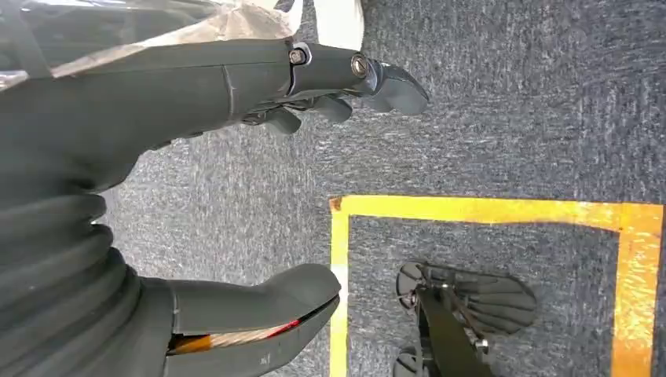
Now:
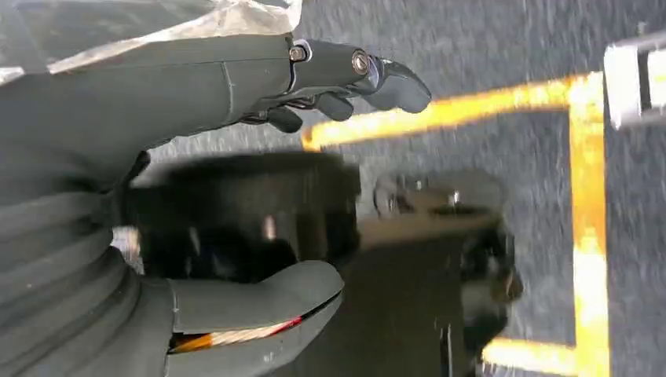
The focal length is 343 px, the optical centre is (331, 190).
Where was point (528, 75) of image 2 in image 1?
[576, 192]
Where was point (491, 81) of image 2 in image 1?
[535, 190]
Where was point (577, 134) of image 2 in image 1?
[626, 264]
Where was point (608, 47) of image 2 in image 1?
out of view
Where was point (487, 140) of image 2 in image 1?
[524, 249]
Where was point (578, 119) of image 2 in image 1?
[629, 249]
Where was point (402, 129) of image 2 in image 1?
[433, 217]
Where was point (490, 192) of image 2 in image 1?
[521, 304]
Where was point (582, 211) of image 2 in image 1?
[624, 348]
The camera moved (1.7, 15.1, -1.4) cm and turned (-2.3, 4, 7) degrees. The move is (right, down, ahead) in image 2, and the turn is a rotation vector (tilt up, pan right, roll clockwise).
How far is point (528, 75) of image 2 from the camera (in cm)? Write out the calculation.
Same point in image 1: (576, 192)
Lens distortion: small
Without the rotation = (576, 192) rotated by (2.3, -4, -7) degrees = (540, 151)
Disparity in y = 151 - 75 = 76 px
Pixels from centre = 151 - 190 = -39 px
Depth = (focal length * move down - pixels from centre * move ahead) / disparity = (343 * 15.1 - (-39) * (-1.4)) / 76 = (5179.3 - 54.6) / 76 = 5124.7 / 76 = 67.4 cm
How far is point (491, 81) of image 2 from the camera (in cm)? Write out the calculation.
Same point in image 1: (535, 190)
Lens distortion: small
Without the rotation = (535, 190) rotated by (2.3, -4, -7) degrees = (502, 154)
Disparity in y = 154 - 81 = 73 px
Pixels from centre = 154 - 190 = -36 px
Depth = (focal length * move down - pixels from centre * move ahead) / disparity = (343 * 15.1 - (-36) * (-1.4)) / 73 = (5179.3 - 50.4) / 73 = 5128.9 / 73 = 70.3 cm
